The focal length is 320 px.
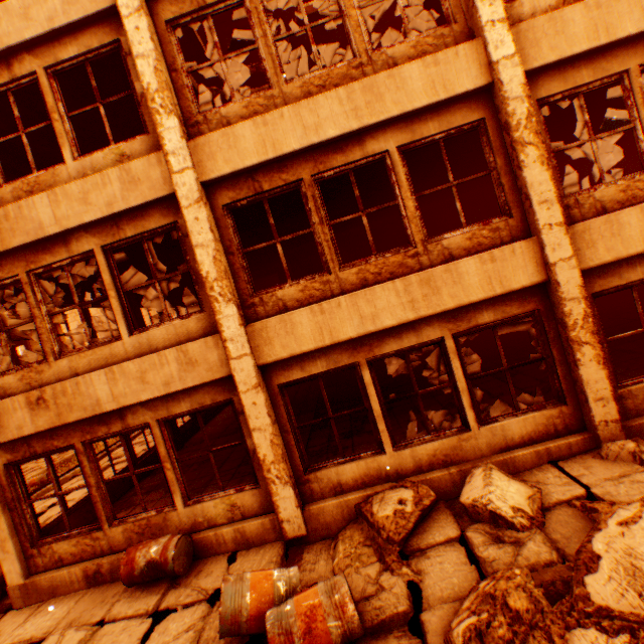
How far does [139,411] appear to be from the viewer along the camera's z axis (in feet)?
17.7

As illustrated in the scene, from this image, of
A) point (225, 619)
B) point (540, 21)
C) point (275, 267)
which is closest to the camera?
point (225, 619)

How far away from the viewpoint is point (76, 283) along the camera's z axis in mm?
8430

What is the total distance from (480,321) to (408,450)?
2.33 meters

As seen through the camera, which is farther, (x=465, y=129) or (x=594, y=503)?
(x=465, y=129)

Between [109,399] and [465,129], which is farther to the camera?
[109,399]

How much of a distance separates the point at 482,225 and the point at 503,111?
5.26 feet

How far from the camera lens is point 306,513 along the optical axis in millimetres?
5168

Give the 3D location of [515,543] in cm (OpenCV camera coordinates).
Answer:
(225, 257, 373)

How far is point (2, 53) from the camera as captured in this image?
5.18 meters

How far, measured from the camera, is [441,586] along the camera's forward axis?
363 centimetres

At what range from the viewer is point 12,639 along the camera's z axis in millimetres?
4730

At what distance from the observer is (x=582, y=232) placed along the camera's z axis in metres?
4.72

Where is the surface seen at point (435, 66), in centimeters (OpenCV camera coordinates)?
(167, -376, 474)

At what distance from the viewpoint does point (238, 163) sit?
4.98 meters

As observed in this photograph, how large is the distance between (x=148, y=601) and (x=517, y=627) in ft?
15.9

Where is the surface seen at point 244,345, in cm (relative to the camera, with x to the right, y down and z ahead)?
(-122, 37, 503)

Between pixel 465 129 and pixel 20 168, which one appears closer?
pixel 465 129

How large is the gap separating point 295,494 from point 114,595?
3199 mm

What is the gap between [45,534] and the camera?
606 cm

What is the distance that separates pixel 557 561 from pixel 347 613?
7.37 ft

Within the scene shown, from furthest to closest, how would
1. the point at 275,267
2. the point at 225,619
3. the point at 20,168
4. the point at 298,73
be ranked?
the point at 275,267 > the point at 298,73 > the point at 20,168 > the point at 225,619

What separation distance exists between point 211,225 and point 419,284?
10.9ft
